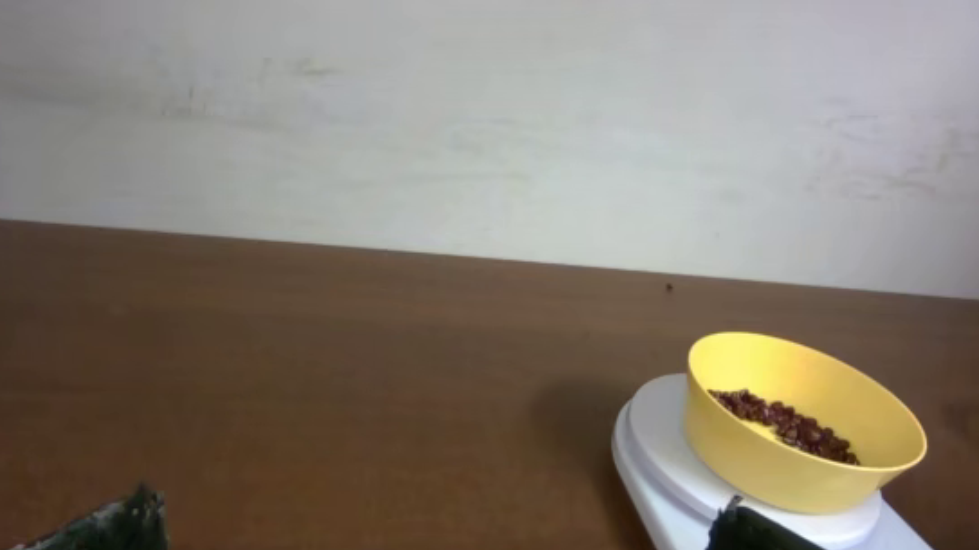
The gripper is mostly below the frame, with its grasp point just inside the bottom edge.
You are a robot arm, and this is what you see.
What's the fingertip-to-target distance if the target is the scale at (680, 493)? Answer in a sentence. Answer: The scale sits 25.8 cm from the gripper's fingertips.
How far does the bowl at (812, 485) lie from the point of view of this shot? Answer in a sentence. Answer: The photo places the bowl at a depth of 27.9 cm.
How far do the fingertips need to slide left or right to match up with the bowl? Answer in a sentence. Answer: The arm's lateral step to align the jaws with the bowl is 17.6 cm to the right.
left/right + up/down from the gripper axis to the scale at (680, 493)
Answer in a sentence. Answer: To line the gripper up with the scale at (680, 493) in its own frame, it should move 12.6 cm to the right and 14.6 cm down.
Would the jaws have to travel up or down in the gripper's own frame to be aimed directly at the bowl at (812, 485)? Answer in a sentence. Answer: For pointing at the bowl at (812, 485), the required vertical shift in the gripper's own frame is down.
